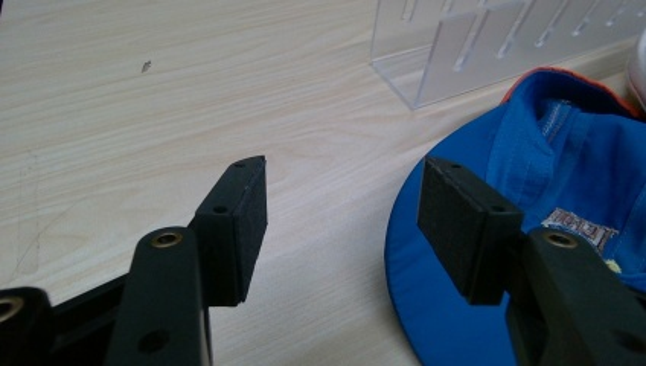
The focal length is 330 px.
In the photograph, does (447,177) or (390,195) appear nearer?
(447,177)

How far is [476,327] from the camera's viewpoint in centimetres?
15.2

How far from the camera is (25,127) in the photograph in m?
0.223

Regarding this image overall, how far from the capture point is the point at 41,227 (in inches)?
7.11

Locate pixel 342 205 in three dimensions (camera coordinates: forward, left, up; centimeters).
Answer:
(19.6, -1.1, -1.3)

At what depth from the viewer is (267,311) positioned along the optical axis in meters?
0.159

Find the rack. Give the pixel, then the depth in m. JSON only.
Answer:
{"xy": [488, 46], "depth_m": 0.224}

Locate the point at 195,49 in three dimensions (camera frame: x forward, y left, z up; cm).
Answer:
(28.1, 10.9, 11.4)

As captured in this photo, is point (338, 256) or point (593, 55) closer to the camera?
point (338, 256)

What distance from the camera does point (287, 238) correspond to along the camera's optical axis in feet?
0.598

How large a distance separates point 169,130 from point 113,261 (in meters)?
0.095

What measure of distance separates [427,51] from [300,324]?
0.247 m

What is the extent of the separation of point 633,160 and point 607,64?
6.57 inches

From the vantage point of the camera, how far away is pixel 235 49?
0.929ft

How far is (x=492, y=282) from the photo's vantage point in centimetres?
8.2

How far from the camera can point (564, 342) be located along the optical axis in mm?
54

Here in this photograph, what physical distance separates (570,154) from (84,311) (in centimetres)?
24.1

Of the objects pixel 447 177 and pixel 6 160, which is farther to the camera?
pixel 6 160
